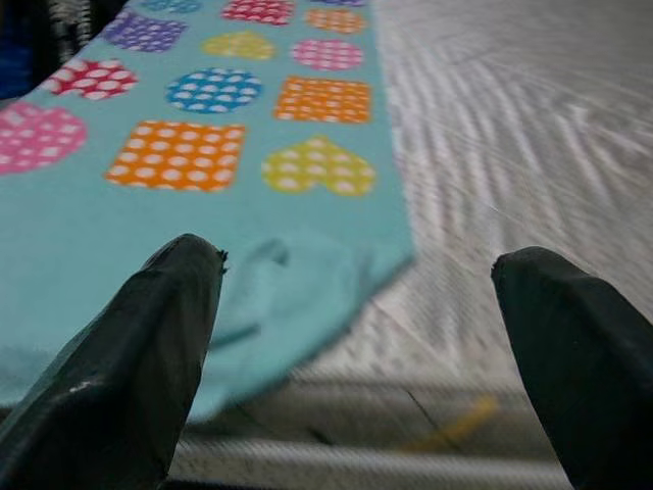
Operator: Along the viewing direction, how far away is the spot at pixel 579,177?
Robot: roughly 51.7 cm
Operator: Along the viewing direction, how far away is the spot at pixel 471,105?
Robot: roughly 63.0 cm
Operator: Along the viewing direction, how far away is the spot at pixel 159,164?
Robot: roughly 45.8 cm
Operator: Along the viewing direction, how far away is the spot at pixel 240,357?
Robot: roughly 29.5 cm
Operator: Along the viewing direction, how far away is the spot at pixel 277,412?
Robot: roughly 29.9 cm
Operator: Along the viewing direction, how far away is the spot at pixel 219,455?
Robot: roughly 32.5 cm
